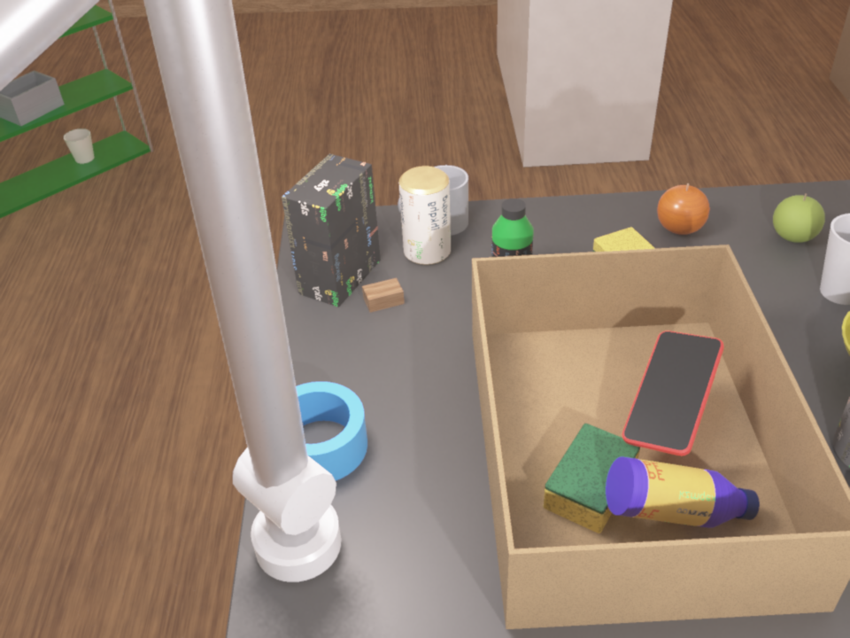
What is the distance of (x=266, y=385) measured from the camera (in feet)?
2.291

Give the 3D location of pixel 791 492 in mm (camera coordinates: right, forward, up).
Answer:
(364, 874, -172)

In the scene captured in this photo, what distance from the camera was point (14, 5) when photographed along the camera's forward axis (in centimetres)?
43.8

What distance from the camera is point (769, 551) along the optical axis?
0.737 meters

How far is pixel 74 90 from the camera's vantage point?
257.3 cm

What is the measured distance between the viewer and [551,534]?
87.6 cm

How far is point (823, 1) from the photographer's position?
11.108 feet

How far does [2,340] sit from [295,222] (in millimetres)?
1327

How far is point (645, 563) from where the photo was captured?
2.433 feet

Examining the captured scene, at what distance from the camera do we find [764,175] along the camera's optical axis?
98.47 inches

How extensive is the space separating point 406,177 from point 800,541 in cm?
65.8

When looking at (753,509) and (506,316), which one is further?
(506,316)

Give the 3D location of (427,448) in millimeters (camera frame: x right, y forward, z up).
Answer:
(2, 969, -143)

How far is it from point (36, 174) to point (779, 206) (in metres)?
2.202

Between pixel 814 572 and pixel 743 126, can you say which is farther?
pixel 743 126

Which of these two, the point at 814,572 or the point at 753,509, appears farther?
the point at 753,509

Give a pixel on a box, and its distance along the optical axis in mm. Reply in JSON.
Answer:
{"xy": [333, 229], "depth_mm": 1081}

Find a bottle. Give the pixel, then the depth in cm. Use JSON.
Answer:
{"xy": [676, 494], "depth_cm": 82.3}

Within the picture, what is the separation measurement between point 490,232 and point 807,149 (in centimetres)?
172.5
